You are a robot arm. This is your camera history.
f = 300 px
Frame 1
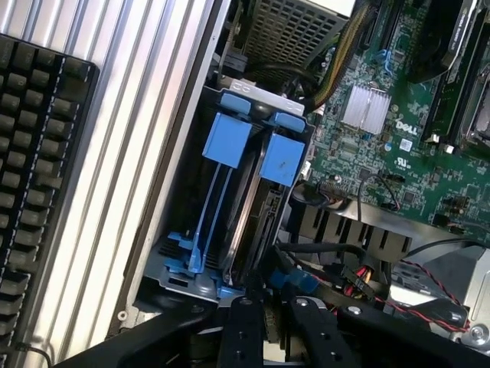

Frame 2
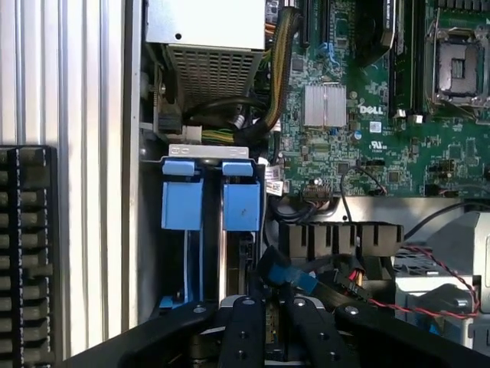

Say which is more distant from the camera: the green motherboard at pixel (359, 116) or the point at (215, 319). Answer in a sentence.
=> That would be the green motherboard at pixel (359, 116).
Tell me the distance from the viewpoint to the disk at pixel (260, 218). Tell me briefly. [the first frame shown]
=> Roughly 18.1 cm from the viewpoint.
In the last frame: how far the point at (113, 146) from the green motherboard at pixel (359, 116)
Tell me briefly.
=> Approximately 26.4 cm.
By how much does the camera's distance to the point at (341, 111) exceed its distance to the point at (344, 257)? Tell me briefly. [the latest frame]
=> 7.2 cm, approximately.
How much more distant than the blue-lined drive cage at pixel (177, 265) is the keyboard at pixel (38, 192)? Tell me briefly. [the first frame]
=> Roughly 7.7 cm.
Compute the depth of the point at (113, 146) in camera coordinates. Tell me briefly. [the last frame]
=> About 31.8 cm from the camera.
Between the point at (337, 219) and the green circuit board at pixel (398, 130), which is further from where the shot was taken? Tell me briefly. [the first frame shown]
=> Looks like the green circuit board at pixel (398, 130).
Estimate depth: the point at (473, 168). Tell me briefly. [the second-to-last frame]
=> Maybe 34.2 cm.
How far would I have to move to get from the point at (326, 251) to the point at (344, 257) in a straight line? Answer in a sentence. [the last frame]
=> My estimate is 1.5 cm.
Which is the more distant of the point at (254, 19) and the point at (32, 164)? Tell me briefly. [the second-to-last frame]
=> The point at (32, 164), I'd say.
